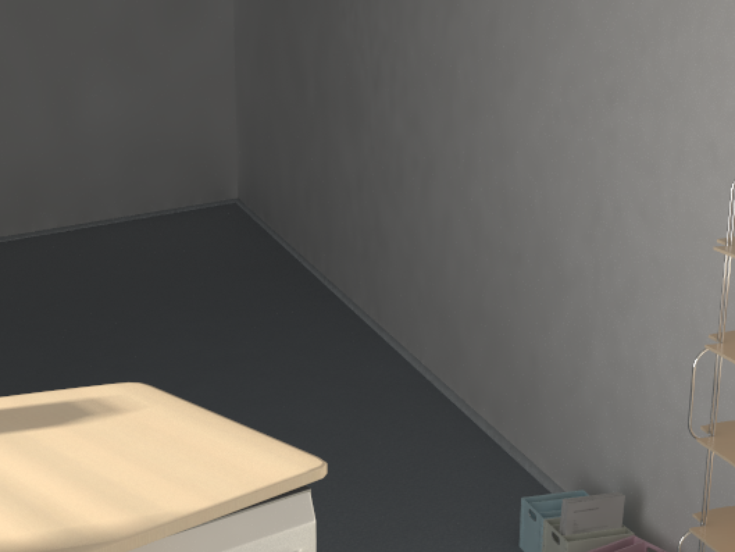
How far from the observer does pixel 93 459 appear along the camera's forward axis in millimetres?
1463

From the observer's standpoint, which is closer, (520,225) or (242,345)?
(520,225)

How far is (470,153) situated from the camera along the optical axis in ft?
18.3

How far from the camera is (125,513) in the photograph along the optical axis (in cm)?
132

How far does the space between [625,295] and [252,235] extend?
215 inches

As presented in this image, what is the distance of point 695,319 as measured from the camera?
12.7 ft

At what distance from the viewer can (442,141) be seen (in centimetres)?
589

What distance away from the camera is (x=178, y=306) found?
7507 millimetres

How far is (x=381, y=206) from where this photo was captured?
6868 mm

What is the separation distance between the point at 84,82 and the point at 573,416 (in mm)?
5957

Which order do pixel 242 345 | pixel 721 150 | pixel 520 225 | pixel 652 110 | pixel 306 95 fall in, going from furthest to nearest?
pixel 306 95 > pixel 242 345 > pixel 520 225 > pixel 652 110 > pixel 721 150

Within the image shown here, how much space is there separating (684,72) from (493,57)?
149 cm

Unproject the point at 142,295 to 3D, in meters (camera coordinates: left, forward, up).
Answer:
(1.42, 7.75, -0.12)

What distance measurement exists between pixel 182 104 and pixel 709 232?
701 centimetres

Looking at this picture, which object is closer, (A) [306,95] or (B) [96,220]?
(A) [306,95]

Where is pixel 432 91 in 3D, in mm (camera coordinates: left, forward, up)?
(-313, 5973, 887)

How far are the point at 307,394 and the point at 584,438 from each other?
1740mm

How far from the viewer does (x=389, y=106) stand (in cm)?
661

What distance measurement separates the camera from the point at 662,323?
408 centimetres

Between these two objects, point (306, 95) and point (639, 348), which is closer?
point (639, 348)

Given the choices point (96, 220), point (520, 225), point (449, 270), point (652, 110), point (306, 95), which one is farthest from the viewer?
point (96, 220)

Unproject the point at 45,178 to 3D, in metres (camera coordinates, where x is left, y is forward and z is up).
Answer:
(2.47, 9.40, 0.74)

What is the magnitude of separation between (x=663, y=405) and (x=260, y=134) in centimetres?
610
